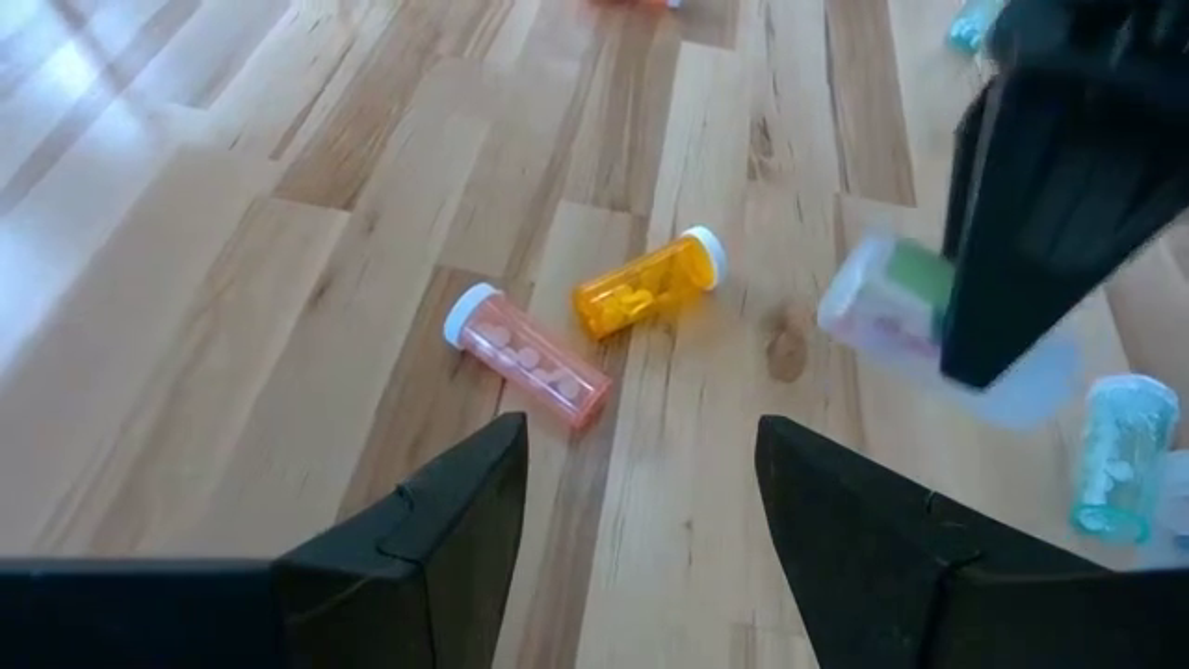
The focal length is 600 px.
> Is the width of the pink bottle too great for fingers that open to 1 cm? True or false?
True.
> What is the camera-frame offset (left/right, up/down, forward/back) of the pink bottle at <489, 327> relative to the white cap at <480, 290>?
0.3 cm to the right, 1.4 cm down, 0.0 cm forward.
